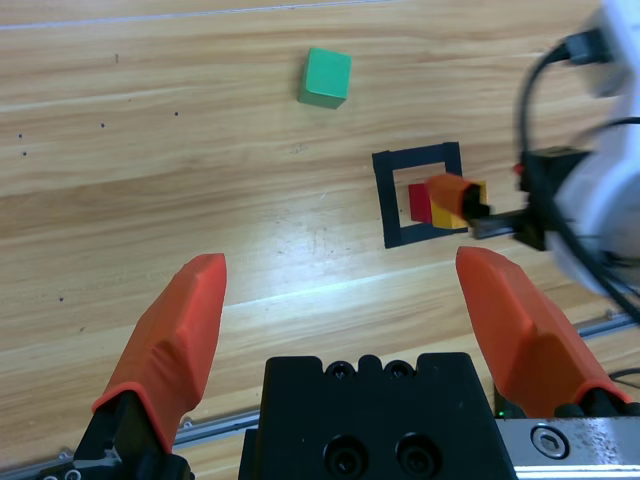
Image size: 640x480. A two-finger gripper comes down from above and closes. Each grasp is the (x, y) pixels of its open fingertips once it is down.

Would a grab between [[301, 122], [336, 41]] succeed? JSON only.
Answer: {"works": true}

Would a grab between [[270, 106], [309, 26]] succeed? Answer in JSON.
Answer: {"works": false, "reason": "slips"}

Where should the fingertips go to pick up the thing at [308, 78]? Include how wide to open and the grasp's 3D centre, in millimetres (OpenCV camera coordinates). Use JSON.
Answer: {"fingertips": [[289, 77], [351, 89]], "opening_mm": 63, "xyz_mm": [2, -158, 389]}

